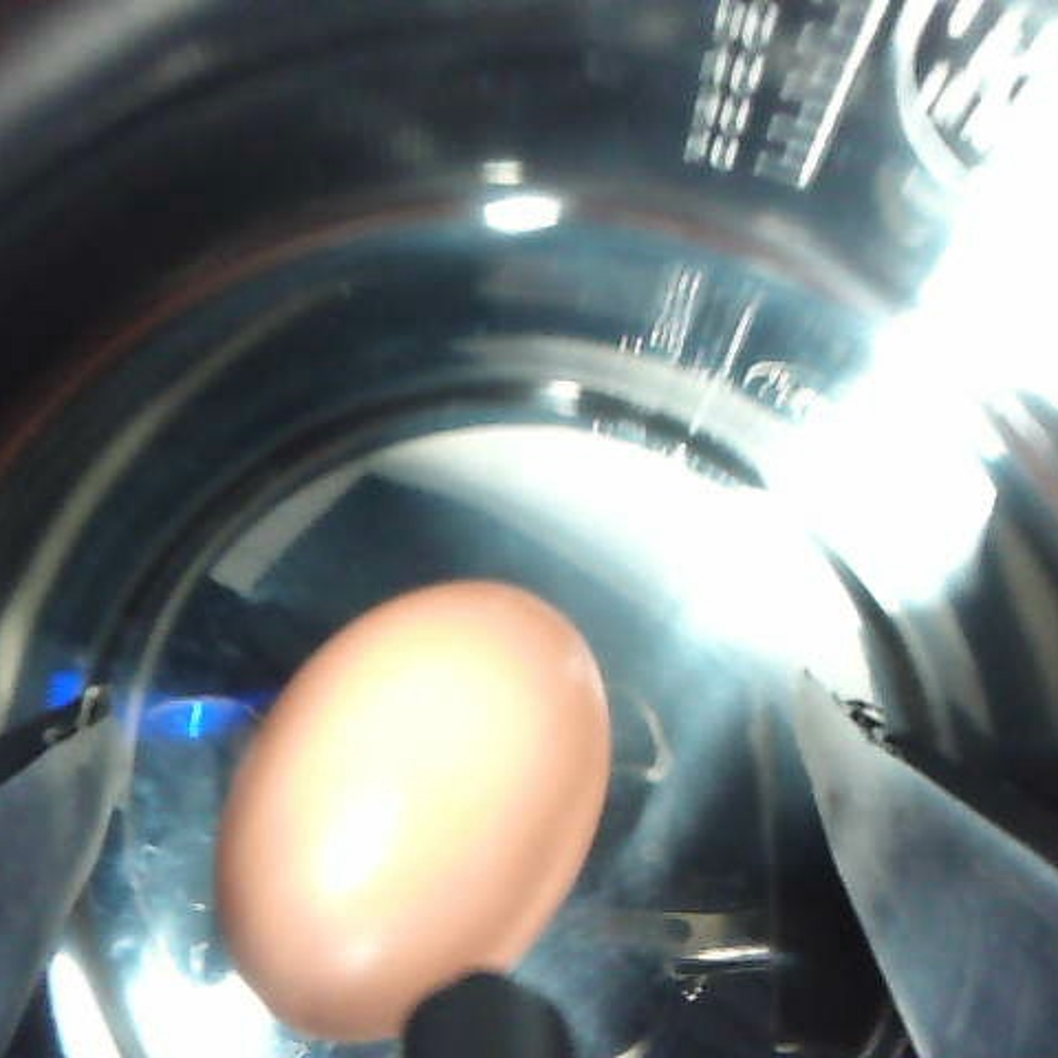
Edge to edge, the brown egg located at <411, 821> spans 4.1 centimeters.
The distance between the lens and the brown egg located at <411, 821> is 10.4 centimeters.
